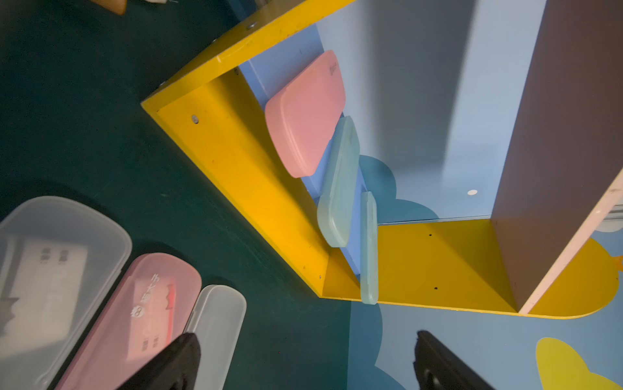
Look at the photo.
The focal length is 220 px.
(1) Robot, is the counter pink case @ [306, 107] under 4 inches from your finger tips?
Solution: No.
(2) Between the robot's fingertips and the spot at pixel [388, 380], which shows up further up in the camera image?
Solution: The robot's fingertips.
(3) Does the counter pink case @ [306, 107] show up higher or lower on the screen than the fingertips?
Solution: Higher.
